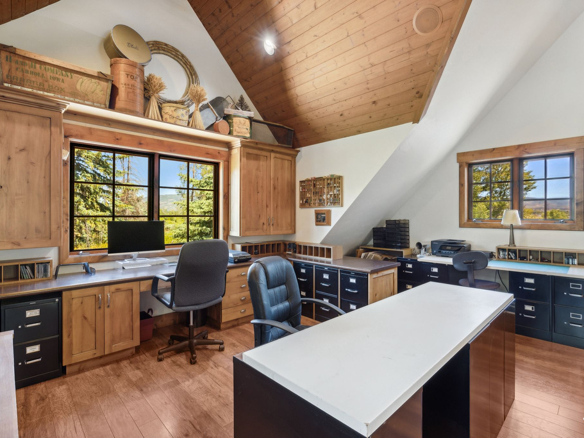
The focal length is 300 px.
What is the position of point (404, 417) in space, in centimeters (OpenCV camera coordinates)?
(37, 65, 101)

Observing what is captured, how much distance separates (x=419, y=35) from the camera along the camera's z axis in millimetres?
2711

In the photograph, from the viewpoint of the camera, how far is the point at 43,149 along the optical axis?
2556 millimetres

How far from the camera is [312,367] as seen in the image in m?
1.15

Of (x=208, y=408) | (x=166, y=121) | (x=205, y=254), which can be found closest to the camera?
(x=208, y=408)

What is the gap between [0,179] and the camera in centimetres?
236

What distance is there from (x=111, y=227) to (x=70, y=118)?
113 centimetres

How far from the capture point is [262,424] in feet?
3.79

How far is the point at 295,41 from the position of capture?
10.9 ft

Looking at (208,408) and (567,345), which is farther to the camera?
(567,345)

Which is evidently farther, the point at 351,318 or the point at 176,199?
the point at 176,199

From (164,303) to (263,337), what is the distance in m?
1.32

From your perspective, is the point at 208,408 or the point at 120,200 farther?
the point at 120,200

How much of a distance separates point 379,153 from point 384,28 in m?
1.26

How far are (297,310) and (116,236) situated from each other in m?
2.12

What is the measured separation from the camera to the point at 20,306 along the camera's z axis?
2299 mm

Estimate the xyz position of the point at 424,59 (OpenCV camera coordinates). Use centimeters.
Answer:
(120, -146, 281)

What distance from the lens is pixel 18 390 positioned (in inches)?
90.4

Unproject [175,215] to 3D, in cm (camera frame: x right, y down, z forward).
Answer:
(-151, -4, 386)

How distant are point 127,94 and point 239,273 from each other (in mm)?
2264

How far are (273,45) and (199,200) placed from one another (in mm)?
2120

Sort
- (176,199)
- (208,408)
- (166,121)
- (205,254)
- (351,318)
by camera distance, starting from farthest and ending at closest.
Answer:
1. (176,199)
2. (166,121)
3. (205,254)
4. (208,408)
5. (351,318)

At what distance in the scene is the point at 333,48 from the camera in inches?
125
